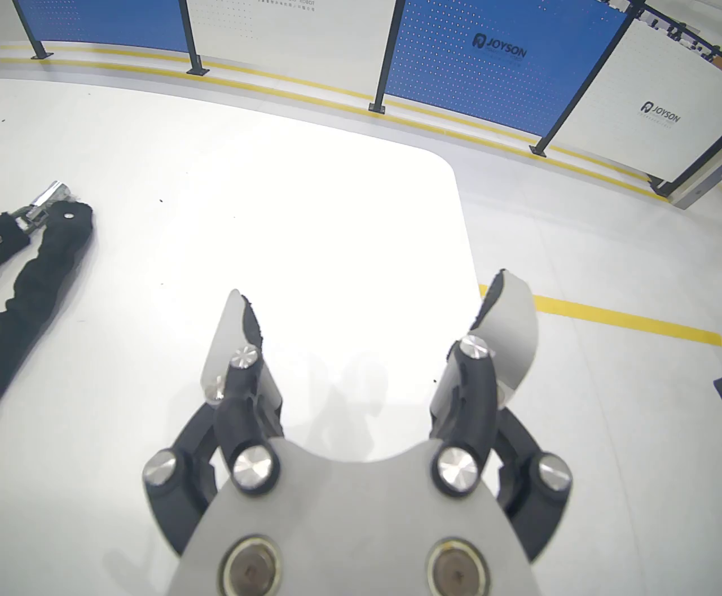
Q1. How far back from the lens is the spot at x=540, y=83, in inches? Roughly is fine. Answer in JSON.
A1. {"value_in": 74}

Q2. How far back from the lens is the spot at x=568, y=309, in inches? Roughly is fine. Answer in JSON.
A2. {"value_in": 52}

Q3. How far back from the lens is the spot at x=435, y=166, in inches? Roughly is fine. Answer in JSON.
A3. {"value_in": 16}

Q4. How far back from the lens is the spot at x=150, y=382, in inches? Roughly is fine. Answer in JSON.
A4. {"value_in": 7}

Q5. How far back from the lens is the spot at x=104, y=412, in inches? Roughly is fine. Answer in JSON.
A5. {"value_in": 7}

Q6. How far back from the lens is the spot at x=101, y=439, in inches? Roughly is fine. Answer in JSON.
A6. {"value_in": 6}

